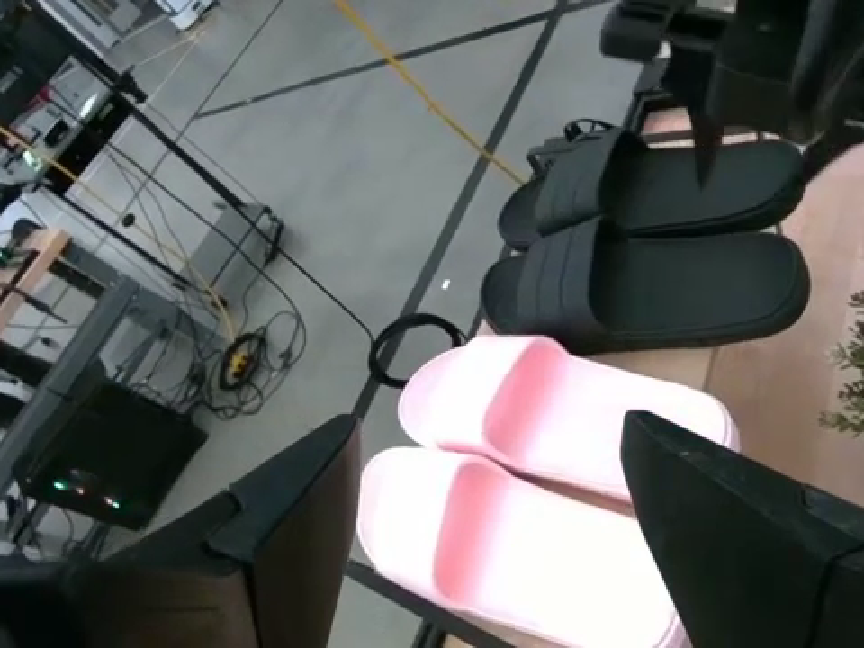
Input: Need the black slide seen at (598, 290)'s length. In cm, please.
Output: around 23.1 cm
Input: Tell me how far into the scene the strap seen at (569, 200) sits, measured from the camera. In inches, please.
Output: I'd say 18.6 in.
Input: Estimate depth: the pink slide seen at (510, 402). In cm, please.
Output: Close to 39.9 cm.
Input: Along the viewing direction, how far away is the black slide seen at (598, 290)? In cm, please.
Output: I'd estimate 44.0 cm.
